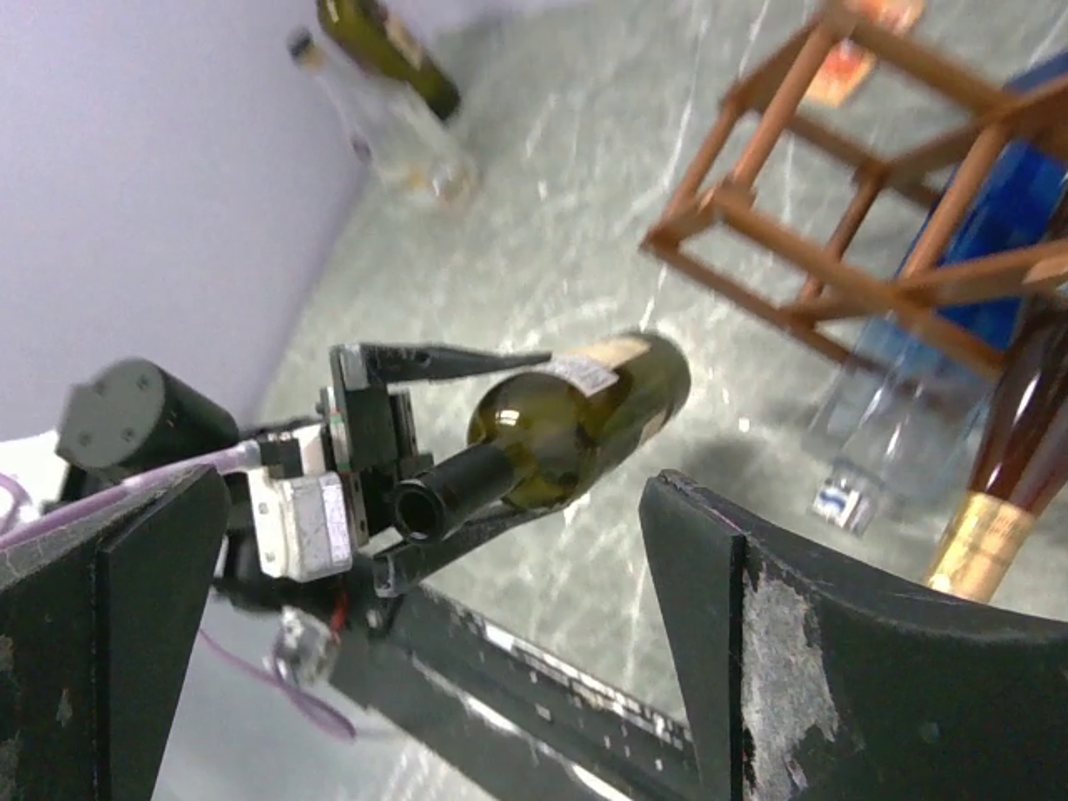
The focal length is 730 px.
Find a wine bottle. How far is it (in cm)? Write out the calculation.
Pixel: (563, 421)
Edges: (496, 386), (582, 493)
Apparent size = √((582 - 496)² + (493 - 386)²) = 137 px
Physical size ≈ 7.2 cm
Depth = focal length · physical size / apparent size = 730 · 7.2 / 137 = 38.4 cm
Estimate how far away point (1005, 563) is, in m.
0.328
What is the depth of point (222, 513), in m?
0.151
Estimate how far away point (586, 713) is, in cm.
54.7
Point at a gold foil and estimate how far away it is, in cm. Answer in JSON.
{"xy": [990, 526], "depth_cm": 32.9}
